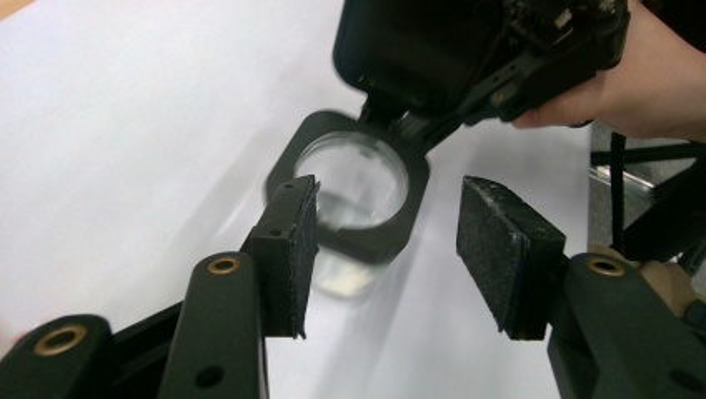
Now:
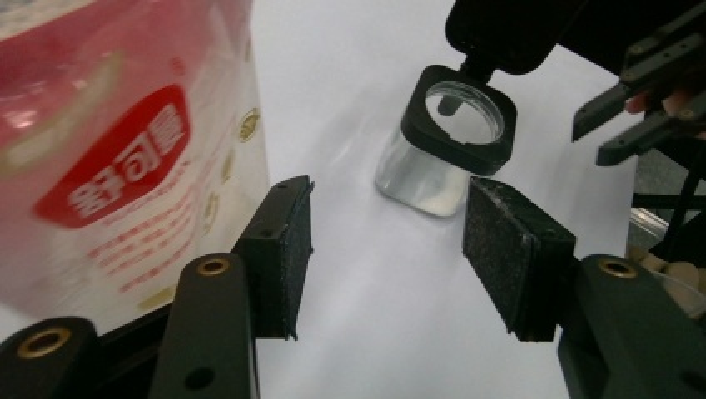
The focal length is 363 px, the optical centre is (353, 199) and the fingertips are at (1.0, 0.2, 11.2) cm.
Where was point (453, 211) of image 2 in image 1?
[363, 291]
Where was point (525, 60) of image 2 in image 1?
[438, 99]
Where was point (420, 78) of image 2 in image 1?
[299, 130]
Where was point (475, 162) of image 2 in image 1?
[361, 254]
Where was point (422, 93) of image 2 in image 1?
[298, 150]
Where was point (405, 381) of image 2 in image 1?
out of view
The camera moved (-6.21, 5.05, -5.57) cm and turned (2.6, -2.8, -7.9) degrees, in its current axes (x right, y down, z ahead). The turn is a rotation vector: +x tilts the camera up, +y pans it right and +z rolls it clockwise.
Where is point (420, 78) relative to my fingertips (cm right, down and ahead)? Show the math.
Match in image 1: (299, 130)
Lens distortion: small
With the camera's turn undone = (299, 130) rotated by (-2.6, 2.8, 7.9) degrees = (326, 142)
Parallax in x = 326 - 420 = -94 px
Pixels from centre = 326 - 353 = -27 px
Depth = (focal length · move right - pixels from centre · move ahead) / parallax = (363 · (-6.21) - (-27) · (-5.57)) / (-94) = (-2254.23 - 150.39) / (-94) = -2404.62 / (-94) = 25.6 cm
Right of the camera = (x - centre x) · depth / focal length = (420 - 353) · 25.6 / 363 = 4.7 cm
Down from the camera = (y - centre y) · depth / focal length = (78 - 199) · 25.6 / 363 = -8.5 cm
Offset = (right, down, depth) - fingertips = (4.7, -8.5, 25.6) - (1.0, 0.2, 11.2) = (3.7, -8.7, 14.4) cm
If I closed now, would that point be between the fingertips? no
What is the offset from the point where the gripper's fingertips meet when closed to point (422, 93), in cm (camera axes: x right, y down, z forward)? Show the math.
Match in image 1: (298, 150)
Lens distortion: small
With the camera's turn undone = (298, 150) rotated by (-2.6, 2.8, 7.9) degrees = (322, 161)
Parallax in x = 322 - 422 = -100 px
Pixels from centre = 322 - 353 = -31 px
Depth = (focal length · move right - pixels from centre · move ahead) / parallax = (363 · (-6.21) - (-31) · (-5.57)) / (-100) = (-2254.23 - 172.67) / (-100) = -2426.9 / (-100) = 24.3 cm
Right of the camera = (x - centre x) · depth / focal length = (422 - 353) · 24.3 / 363 = 4.6 cm
Down from the camera = (y - centre y) · depth / focal length = (93 - 199) · 24.3 / 363 = -7.1 cm
Offset = (right, down, depth) - fingertips = (4.6, -7.1, 24.3) - (1.0, 0.2, 11.2) = (3.6, -7.3, 13.1) cm
If I closed now, would that point be between the fingertips? no
